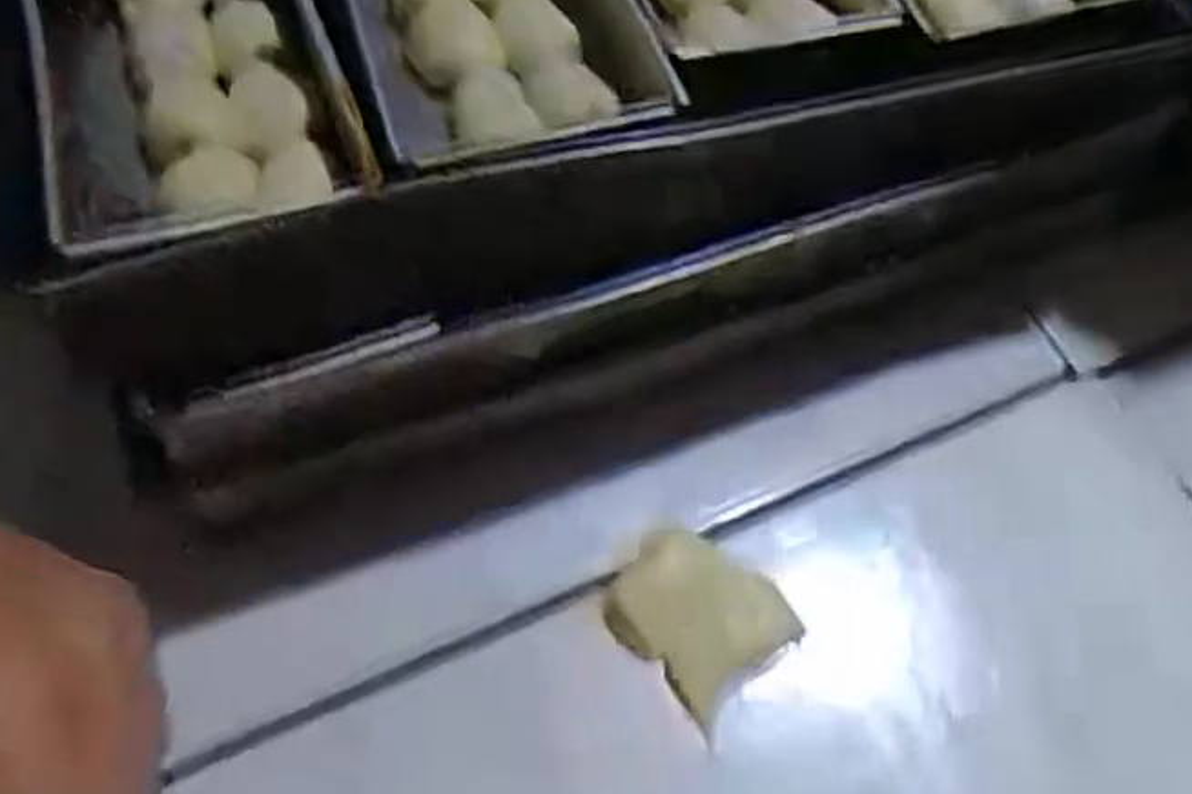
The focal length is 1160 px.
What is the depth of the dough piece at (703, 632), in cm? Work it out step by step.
Edge pixels: (630, 553), (760, 674)
Real size ≈ 7.0 cm
Apparent size = √((760 − 630)² + (674 − 553)²) = 178 px
Depth = focal length × real size ÷ apparent size = 1160 × 7.0 ÷ 178 = 45.6 cm
